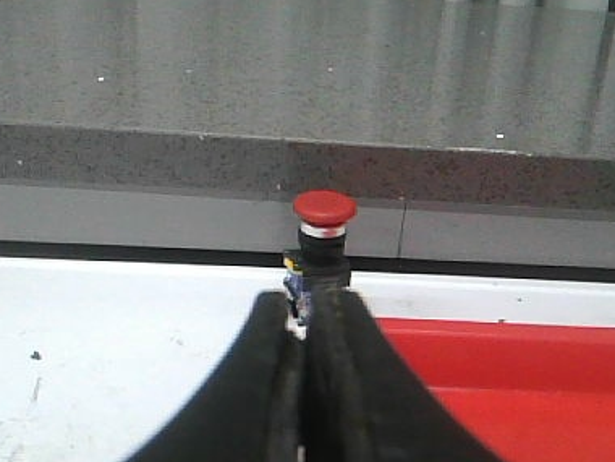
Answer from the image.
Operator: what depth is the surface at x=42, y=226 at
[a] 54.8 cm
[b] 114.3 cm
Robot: a
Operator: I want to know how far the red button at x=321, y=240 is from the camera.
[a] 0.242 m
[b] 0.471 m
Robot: b
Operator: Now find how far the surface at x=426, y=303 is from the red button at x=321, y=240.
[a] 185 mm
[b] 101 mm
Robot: b
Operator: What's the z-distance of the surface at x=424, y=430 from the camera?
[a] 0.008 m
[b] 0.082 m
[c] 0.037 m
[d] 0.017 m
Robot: b
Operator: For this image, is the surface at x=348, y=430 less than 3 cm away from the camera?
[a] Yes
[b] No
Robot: b
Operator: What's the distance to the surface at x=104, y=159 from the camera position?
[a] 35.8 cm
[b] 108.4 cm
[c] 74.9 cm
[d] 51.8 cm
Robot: d
